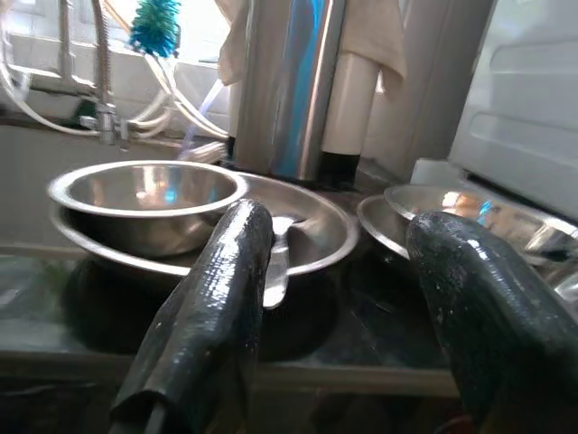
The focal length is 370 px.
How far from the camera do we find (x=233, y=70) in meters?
0.50

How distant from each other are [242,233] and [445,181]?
541 millimetres

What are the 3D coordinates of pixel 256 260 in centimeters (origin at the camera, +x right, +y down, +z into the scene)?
(-0.7, 1.1, 7.4)

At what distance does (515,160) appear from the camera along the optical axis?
42.8cm

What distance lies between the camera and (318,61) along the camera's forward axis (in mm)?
401

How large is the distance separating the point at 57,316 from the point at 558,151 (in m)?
0.45

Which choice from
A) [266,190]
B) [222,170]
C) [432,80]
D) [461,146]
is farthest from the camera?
[432,80]

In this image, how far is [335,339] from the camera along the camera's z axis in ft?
0.62

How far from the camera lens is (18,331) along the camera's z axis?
0.16 meters

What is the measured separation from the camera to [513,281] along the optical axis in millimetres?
63

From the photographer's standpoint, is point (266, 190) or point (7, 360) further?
point (266, 190)

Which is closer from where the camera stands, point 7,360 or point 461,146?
point 7,360

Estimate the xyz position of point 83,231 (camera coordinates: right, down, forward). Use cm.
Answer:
(-11.6, 1.3, 20.4)

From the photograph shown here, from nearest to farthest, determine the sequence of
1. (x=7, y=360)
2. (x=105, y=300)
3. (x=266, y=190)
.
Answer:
(x=7, y=360)
(x=105, y=300)
(x=266, y=190)

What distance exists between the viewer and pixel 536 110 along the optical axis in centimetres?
40.8

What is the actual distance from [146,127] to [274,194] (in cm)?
26.9

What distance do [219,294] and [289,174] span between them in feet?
1.26

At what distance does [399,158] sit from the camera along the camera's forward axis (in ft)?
2.37

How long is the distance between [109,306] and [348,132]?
424mm

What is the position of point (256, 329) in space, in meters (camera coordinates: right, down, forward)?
(-0.006, 0.023, 0.070)

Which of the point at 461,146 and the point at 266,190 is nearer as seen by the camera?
the point at 266,190

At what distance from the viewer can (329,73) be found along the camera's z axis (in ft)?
1.34

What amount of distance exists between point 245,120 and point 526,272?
40.3cm
